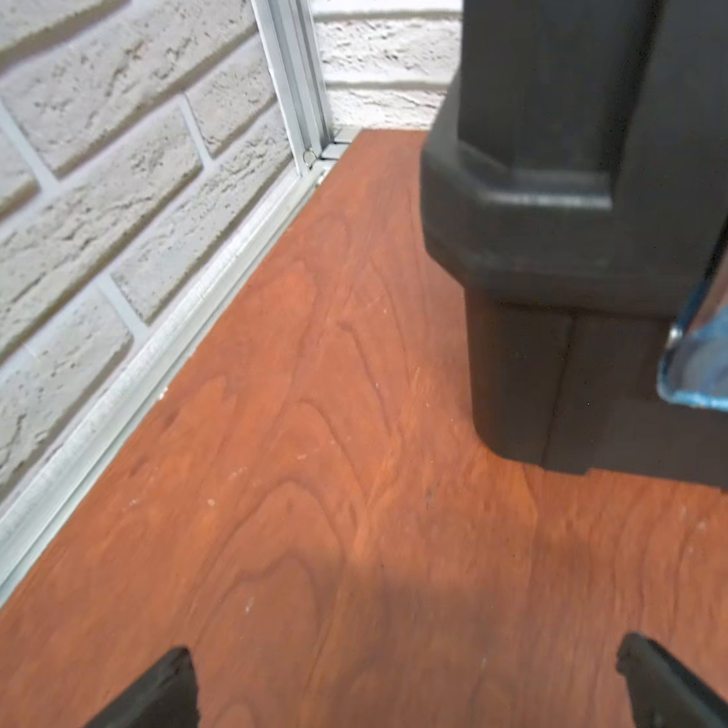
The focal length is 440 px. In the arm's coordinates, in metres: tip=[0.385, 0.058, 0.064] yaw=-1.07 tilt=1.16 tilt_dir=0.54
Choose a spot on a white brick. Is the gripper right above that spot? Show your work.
White brick: pixel (73, 244)
Where the gripper would land: (436, 691)
Gap right in the picture ≈ -0.200 m
Gap up in the picture ≈ 0.203 m
Picture right, in the arm's axes = (cos(yaw), sin(yaw)) = (cos(-1.07), sin(-1.07)) = (0.480, -0.877)
Picture up, in the arm's axes = (-sin(yaw), cos(yaw)) = (0.877, 0.480)
Move = gap right × picture right + gap up × picture up = -0.200 × (0.480, -0.877) + 0.203 × (0.877, 0.480) = (0.082, 0.273) m
Goal = tip + move = (0.385, 0.058) + (0.082, 0.273) = (0.467, 0.331) m
Length of the move = √(0.082² + 0.273²) = 0.285 m
Lined up (within 0.02 m)? 0.285 ≥ 0.02, so no
